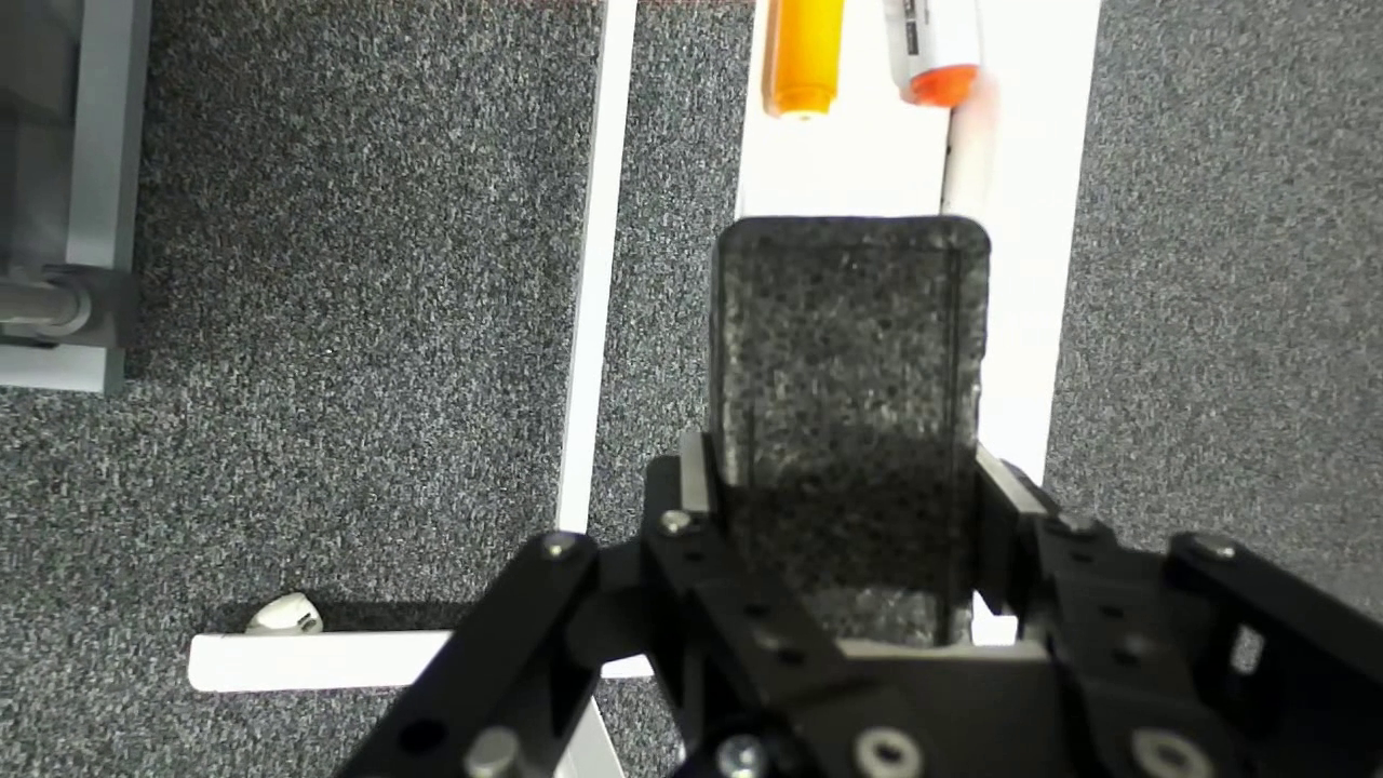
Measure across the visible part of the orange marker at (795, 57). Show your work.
True size ≈ 1.7 cm
Endpoints: (770, 56), (837, 59)
Apparent size = √((837 - 770)² + (59 - 56)²) = 67 px
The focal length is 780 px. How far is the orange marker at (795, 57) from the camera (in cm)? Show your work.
Distance = focal length × true size / apparent size = 780 × 1.7 / 67 = 19.8 cm
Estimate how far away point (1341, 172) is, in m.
1.242
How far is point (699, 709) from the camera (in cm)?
10.5
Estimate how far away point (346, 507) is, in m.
0.850
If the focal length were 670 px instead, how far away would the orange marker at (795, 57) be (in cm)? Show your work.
Distance = focal length × true size / apparent size = 670 × 1.7 / 67 = 17.0 cm
